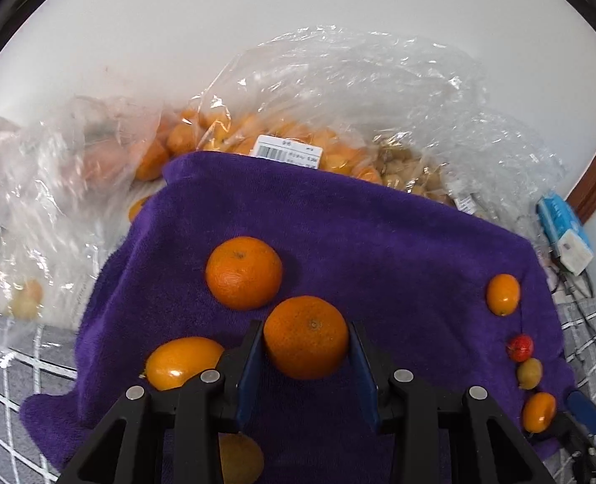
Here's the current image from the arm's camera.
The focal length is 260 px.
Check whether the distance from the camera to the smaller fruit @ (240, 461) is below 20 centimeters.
Yes
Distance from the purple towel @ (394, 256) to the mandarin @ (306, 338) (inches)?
4.5 inches
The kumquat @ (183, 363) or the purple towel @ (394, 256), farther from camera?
The purple towel
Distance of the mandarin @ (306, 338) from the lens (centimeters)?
9.6 centimeters
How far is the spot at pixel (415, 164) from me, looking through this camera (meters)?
0.218 meters
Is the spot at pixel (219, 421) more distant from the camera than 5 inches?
No
